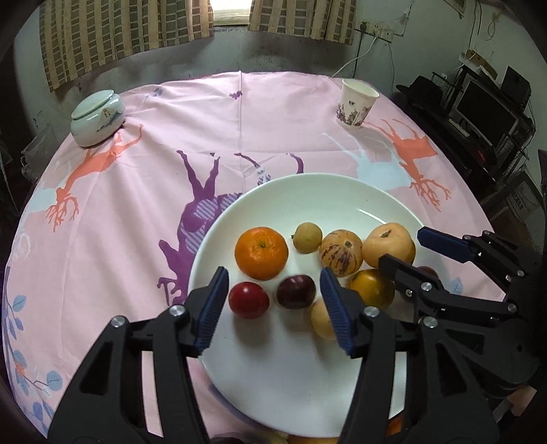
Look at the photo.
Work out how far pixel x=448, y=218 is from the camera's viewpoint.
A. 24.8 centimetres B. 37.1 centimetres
A
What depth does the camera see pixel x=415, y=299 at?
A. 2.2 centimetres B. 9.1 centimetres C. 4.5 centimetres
B
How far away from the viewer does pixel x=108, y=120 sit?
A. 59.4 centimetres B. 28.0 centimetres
B
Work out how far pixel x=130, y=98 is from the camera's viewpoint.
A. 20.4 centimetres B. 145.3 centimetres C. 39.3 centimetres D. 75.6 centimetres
C
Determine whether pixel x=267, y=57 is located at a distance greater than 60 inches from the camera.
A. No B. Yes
A
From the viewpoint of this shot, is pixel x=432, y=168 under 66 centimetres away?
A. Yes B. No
A
